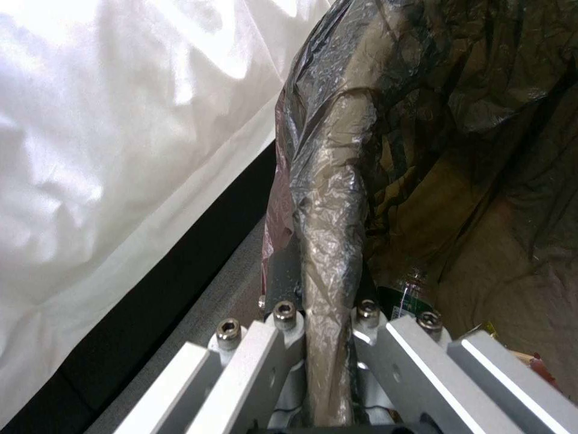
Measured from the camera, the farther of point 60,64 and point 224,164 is point 224,164.
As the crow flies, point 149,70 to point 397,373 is 8.3 inches.
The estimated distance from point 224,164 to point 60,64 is 5.0 inches.
